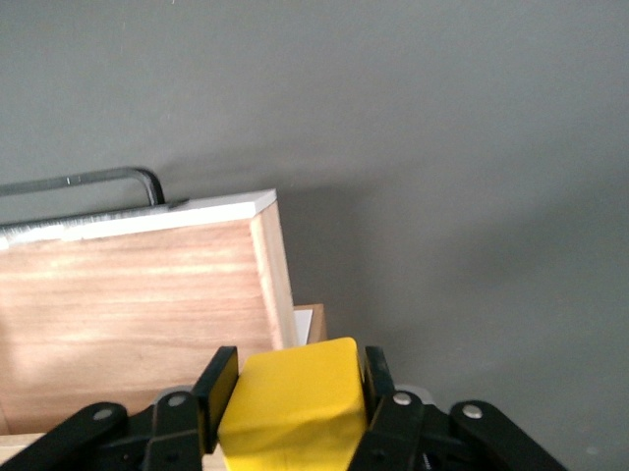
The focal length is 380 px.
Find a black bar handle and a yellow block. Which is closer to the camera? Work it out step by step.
Black bar handle: pixel (151, 183), depth ~ 29.0 cm
Yellow block: pixel (293, 416), depth ~ 12.5 cm
Comparison: 12.5 < 29.0
Closer to the camera: yellow block
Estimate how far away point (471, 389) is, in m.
0.49
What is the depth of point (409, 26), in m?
0.38
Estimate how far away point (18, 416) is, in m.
0.39
